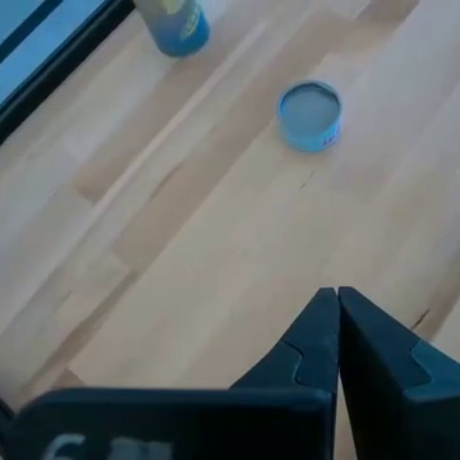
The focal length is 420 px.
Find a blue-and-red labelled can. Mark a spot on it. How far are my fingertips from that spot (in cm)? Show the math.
Where the fingertips would meet: pixel (331, 306), depth: about 11.0 cm
Blue-and-red labelled can: pixel (308, 109), depth: about 41.9 cm
Ahead = object depth - fingertip depth = 41.9 - 11.0 = 30.9 cm
Right of the fingertips: about 0.5 cm
Down from the fingertips: about -14.5 cm
Distance = sqrt(ahead^2 + right^2 + down^2) = sqrt(30.9^2 + 0.5^2 + (-14.5)^2) = 34.1 cm
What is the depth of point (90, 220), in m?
0.432
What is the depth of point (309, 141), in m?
0.415
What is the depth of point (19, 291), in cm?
41.5
